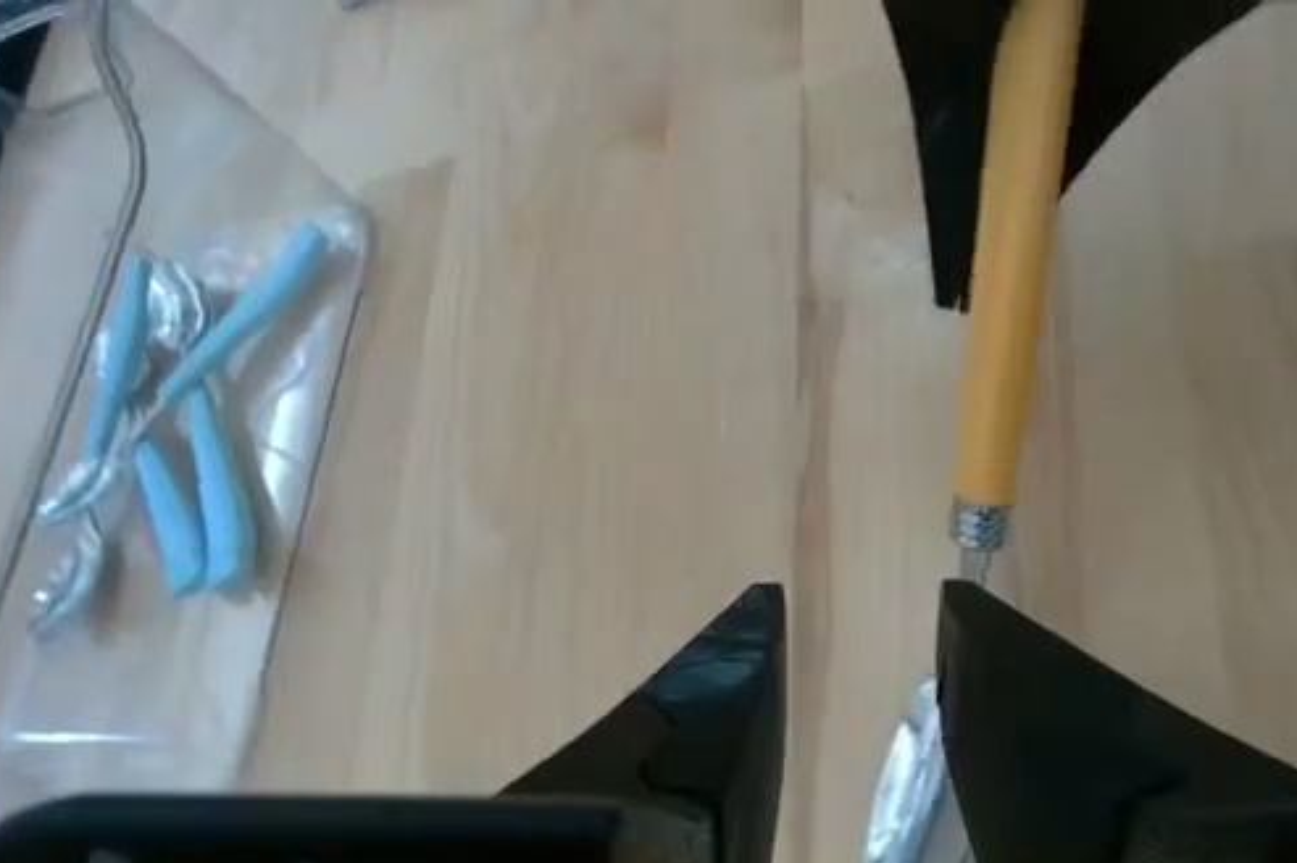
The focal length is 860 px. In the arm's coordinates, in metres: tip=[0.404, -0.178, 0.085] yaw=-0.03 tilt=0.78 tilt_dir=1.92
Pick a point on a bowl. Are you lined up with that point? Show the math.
Bowl: at (903, 806)
Going straight down, the gripper lands at: (962, 705)
Gap right in the image ≈ -0.014 m
Gap up in the image ≈ -0.021 m
Image right, in the arm's axes = (cos(yaw), sin(yaw)) = (cos(-0.03), sin(-0.03)) = (1.000, -0.030)
Image up, in the arm's axes = (-sin(yaw), cos(yaw)) = (0.030, 1.000)
Move = gap right × image right + gap up × image up = -0.014 × (1.000, -0.030) + (-0.021) × (0.030, 1.000) = (-0.015, -0.021) m
New position = tip + move = (0.404, -0.178) + (-0.015, -0.021) = (0.389, -0.199) m
Distance to move = √((-0.015)² + (-0.021)²) = 0.026 m
Lined up (within 0.02 m)? 0.026 ≥ 0.02, so no
